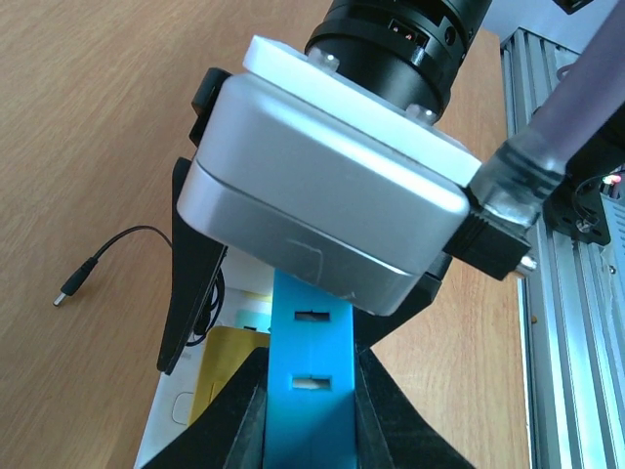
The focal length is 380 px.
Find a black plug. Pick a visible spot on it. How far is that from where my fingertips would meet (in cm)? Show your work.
Where the fingertips would meet: pixel (311, 367), depth ≈ 9.5 cm
Black plug: pixel (74, 282), depth ≈ 23.7 cm
Forward = object depth − fingertip depth = 23.7 − 9.5 = 14.2 cm
Right of the fingertips ≈ -14.7 cm
Down from the fingertips ≈ -0.2 cm
Straight-line distance = √(forward² + right² + down²) = √(14.2² + (-14.7)² + (-0.2)²) = 20.4 cm
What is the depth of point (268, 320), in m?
0.234
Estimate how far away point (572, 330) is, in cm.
33.2
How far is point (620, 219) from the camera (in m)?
0.424
